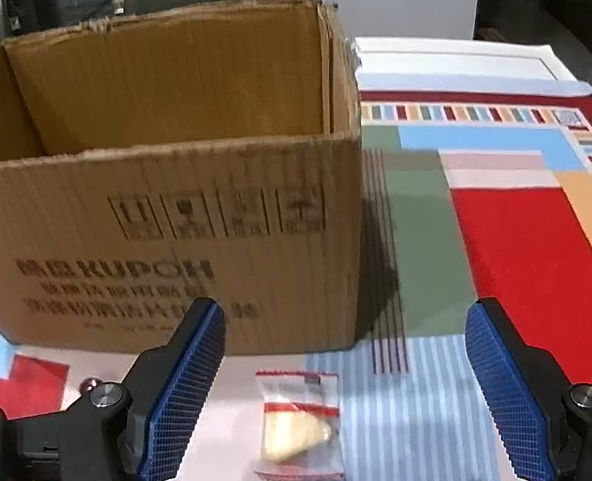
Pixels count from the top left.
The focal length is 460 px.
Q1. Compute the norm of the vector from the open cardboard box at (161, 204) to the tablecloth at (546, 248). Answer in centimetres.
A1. 25.9 centimetres

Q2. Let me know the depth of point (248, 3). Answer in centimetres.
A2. 24.0 centimetres

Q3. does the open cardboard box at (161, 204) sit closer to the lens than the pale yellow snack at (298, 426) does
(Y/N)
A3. Y

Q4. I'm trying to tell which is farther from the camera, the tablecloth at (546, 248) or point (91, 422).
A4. the tablecloth at (546, 248)

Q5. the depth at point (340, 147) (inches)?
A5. 5.7 inches

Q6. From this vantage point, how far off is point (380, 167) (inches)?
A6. 14.4 inches

